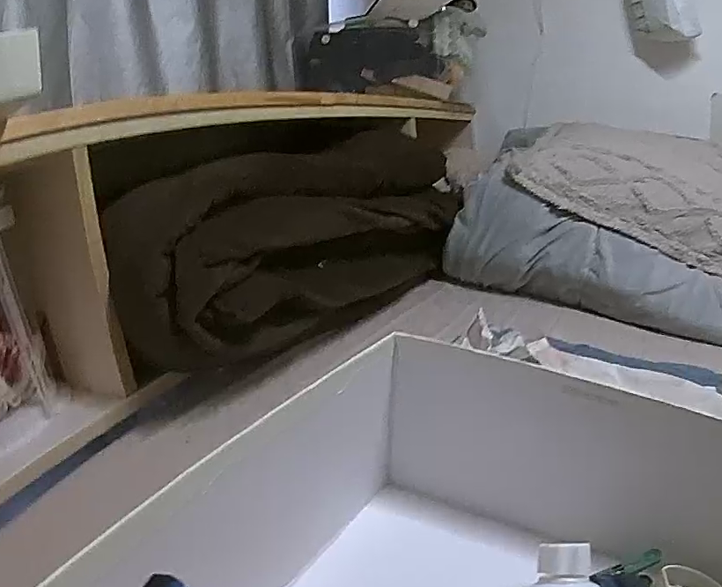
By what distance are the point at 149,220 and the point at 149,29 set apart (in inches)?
21.27

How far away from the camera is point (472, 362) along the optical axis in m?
0.317

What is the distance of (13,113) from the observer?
34.2cm

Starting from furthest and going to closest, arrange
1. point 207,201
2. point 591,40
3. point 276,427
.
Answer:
1. point 591,40
2. point 207,201
3. point 276,427

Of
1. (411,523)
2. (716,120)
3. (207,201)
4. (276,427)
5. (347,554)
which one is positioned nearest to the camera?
(276,427)

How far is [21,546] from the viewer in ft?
1.066

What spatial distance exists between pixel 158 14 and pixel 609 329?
34.72 inches

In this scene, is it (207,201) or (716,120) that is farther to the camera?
(716,120)

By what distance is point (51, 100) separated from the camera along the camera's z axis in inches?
27.06

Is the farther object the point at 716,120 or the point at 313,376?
the point at 716,120

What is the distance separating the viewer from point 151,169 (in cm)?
56.6

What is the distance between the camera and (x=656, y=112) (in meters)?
1.046

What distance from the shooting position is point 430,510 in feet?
1.113

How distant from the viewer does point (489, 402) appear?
316 millimetres

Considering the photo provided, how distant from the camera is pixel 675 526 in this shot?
0.855ft

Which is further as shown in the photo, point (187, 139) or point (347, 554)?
point (187, 139)

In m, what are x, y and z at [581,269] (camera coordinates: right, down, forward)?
(0.325, -0.048, 0.766)

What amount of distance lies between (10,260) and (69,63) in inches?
17.11

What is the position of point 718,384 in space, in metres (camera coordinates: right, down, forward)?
(0.371, 0.073, 0.470)

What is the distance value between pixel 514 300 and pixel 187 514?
0.694 meters

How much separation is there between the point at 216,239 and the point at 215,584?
325 millimetres

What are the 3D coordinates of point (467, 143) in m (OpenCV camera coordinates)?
(0.255, -0.381, 1.296)

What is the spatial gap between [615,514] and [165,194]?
455mm
